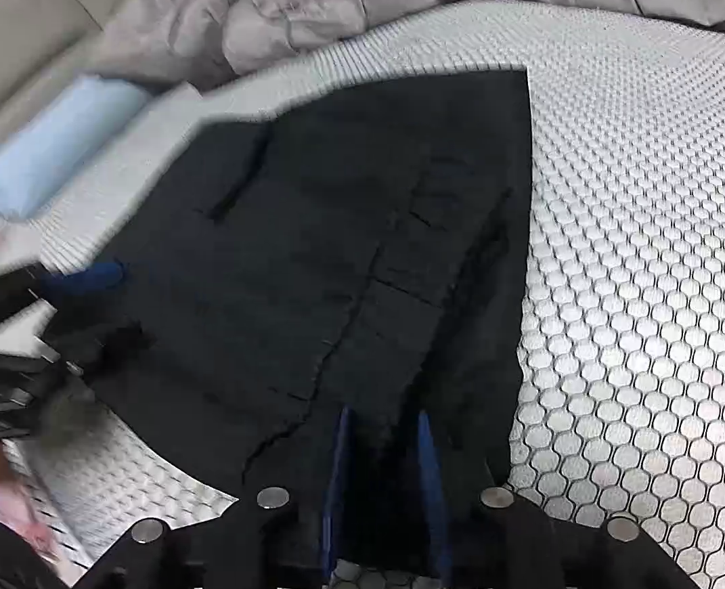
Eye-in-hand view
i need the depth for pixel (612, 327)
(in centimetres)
The z-distance from the camera to pixel (612, 327) is 13.2 cm.

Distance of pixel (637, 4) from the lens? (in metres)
Pixel (637, 4) is at a depth of 0.339 m.

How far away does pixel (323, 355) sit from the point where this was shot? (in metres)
The distance between the lens and pixel (323, 355) is 0.152 m.

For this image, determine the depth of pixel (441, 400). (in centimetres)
Pixel (441, 400) lies at roughly 13.4 cm from the camera.

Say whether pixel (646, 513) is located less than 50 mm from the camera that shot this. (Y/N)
N

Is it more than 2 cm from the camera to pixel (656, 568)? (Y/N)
Y

